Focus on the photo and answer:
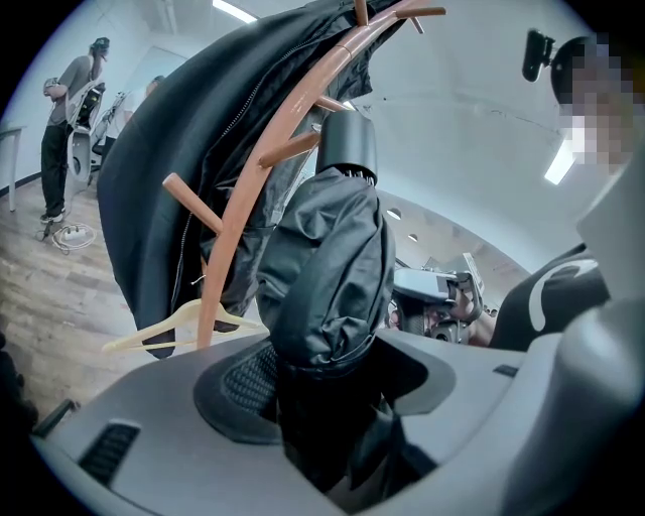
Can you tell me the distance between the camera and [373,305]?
0.088 m

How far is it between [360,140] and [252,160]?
135mm

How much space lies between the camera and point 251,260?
0.260m

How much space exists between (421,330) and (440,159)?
12.533 feet

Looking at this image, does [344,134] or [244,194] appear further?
[244,194]

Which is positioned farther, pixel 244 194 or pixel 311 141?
pixel 244 194

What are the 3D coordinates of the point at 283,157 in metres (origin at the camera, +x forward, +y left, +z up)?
(0.152, 0.046, 0.114)

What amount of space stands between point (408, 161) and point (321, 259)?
13.468 feet

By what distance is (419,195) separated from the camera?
330.4 centimetres

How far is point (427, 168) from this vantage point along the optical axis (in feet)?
8.959

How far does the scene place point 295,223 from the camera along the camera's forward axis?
0.087 meters

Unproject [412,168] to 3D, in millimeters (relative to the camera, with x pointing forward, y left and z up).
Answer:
(2978, -2077, 2084)

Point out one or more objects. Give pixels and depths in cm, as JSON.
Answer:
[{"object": "folded umbrella", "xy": [327, 272], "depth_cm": 8.1}]

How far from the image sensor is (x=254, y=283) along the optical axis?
0.315 m

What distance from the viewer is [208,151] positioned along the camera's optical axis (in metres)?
0.145

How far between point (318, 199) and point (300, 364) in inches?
4.02

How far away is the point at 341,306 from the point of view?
0.277ft

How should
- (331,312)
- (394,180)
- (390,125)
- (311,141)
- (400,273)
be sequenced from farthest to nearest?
1. (394,180)
2. (390,125)
3. (400,273)
4. (311,141)
5. (331,312)
